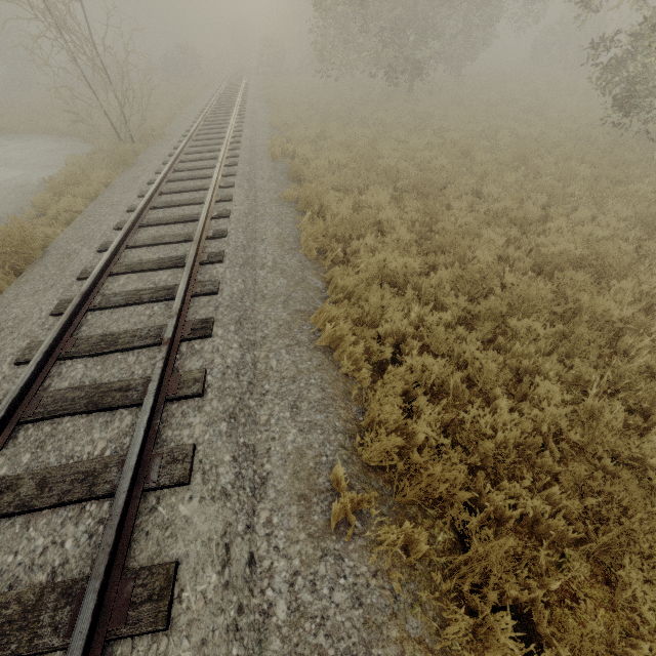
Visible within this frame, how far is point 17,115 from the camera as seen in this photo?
22703 mm

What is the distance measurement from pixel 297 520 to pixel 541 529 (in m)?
2.30

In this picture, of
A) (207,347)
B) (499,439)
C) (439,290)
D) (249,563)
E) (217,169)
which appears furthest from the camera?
(217,169)

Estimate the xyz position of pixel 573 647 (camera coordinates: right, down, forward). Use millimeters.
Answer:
(1949, 2534, 2604)

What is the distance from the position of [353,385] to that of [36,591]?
10.7ft

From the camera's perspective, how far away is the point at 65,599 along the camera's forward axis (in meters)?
2.38

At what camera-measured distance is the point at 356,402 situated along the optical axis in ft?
13.2

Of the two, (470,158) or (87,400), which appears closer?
(87,400)

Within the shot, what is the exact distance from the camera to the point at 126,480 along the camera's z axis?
2.82 meters

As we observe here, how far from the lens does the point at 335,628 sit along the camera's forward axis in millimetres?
2338

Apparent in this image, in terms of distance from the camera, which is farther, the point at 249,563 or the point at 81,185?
the point at 81,185

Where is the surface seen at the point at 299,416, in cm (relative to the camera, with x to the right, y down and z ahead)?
(-31, 99, 365)

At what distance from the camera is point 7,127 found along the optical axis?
19750 mm

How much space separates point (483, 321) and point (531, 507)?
2733mm

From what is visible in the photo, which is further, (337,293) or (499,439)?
(337,293)

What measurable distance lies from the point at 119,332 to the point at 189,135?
11501mm

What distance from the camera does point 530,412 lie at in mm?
3771

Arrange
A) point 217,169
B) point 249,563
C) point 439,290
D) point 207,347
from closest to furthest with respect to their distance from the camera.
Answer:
point 249,563, point 207,347, point 439,290, point 217,169

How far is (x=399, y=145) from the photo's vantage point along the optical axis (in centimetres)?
1295

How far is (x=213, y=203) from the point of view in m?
7.88

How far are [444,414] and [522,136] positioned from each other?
13.3 metres

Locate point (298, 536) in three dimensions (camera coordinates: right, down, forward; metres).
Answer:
(-0.25, 1.77, 2.78)

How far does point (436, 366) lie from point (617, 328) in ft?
10.4
